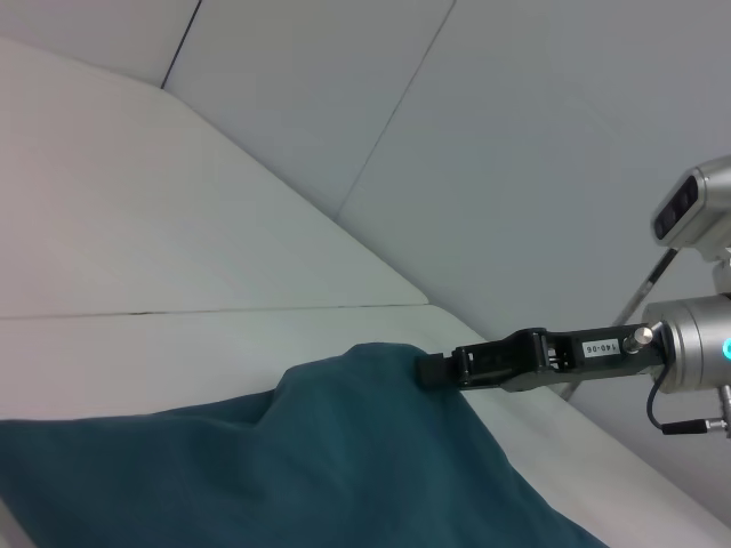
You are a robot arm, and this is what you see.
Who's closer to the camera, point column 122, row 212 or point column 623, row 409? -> Point column 122, row 212.
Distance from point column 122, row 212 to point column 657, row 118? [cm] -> Around 55.7 centimetres.
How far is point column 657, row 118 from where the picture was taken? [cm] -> Around 75.5 centimetres.
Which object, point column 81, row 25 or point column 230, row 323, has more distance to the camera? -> Point column 81, row 25.
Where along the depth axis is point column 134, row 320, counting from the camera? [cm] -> Around 45.4 centimetres.
